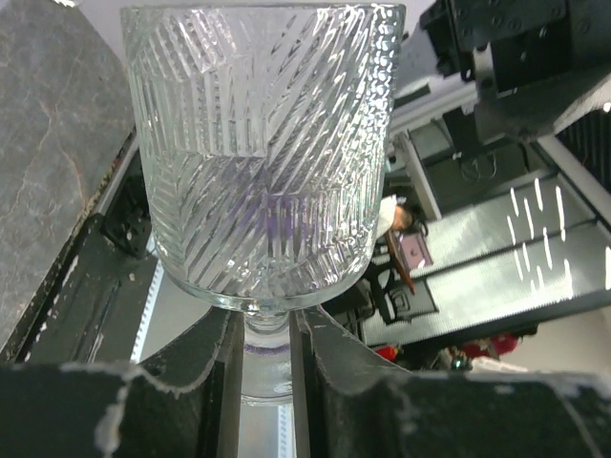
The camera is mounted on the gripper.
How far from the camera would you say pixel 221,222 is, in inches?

3.7

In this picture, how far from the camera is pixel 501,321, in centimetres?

405.0

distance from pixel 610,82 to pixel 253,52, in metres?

0.192

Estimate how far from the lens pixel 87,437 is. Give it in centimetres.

2.9

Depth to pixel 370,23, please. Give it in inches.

3.3

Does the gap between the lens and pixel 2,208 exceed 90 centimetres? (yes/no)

no

